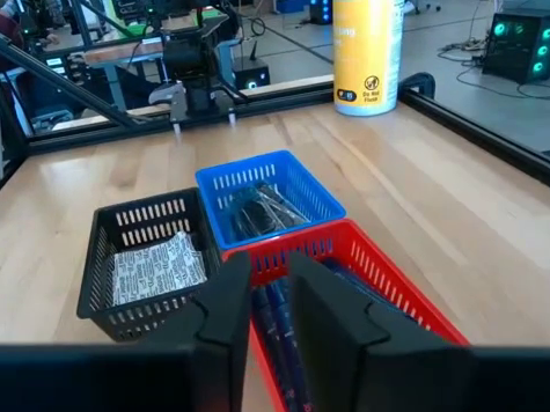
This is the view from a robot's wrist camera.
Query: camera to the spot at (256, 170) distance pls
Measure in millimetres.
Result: 441 millimeters
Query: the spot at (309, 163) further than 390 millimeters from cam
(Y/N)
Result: Y
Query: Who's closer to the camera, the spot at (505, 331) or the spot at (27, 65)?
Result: The spot at (505, 331)
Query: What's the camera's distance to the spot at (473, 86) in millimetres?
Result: 3282 millimeters
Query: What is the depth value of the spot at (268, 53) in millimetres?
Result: 4284 millimeters
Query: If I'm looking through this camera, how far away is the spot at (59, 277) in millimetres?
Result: 374 millimeters
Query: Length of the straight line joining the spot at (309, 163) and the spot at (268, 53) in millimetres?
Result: 4105 millimeters
